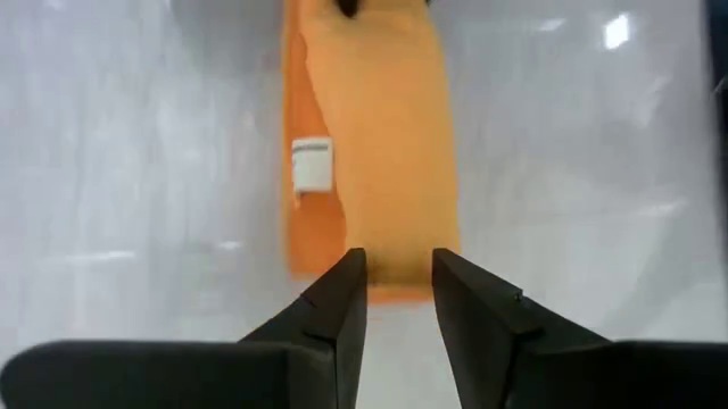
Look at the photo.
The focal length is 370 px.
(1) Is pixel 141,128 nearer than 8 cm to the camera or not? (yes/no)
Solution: No.
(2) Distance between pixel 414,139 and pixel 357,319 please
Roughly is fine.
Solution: A string stretched from pixel 414,139 to pixel 357,319 would measure 8 cm.
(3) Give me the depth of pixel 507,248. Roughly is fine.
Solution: From the viewpoint of this photo, pixel 507,248 is 20 cm away.
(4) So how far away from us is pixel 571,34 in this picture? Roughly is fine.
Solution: The distance from the camera to pixel 571,34 is 22 cm.
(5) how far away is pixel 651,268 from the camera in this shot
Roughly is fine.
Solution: Pixel 651,268 appears at a camera distance of 23 cm.
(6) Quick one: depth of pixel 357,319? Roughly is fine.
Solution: Pixel 357,319 lies at roughly 8 cm from the camera.
